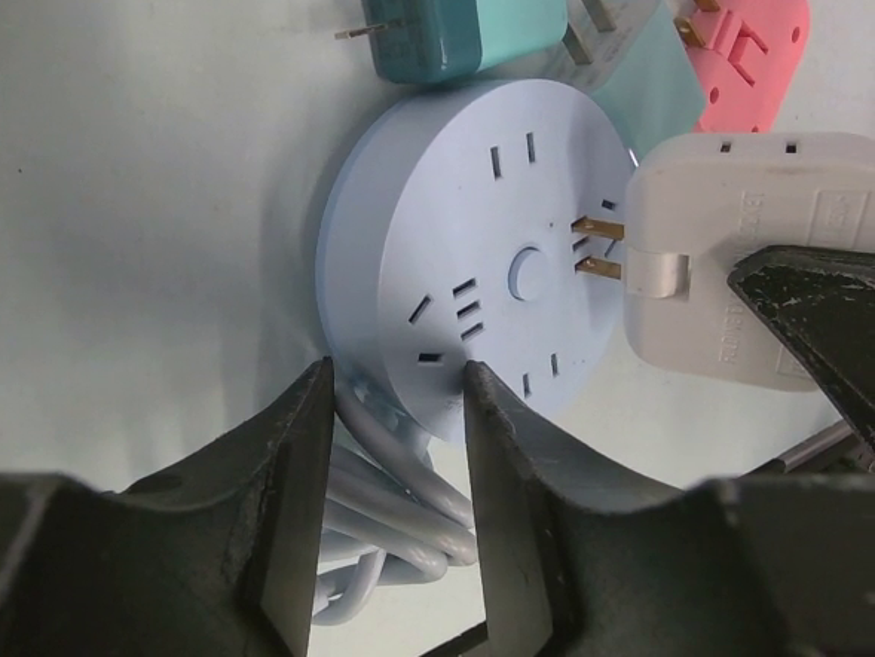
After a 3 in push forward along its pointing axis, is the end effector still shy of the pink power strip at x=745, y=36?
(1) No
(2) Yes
2
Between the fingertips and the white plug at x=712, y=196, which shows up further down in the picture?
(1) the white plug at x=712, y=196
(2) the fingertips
2
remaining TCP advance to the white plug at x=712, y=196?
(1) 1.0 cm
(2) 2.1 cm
2
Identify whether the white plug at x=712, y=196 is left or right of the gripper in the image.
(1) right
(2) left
1
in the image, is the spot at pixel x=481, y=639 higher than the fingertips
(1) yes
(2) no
2
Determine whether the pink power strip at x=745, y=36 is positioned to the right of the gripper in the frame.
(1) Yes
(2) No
1
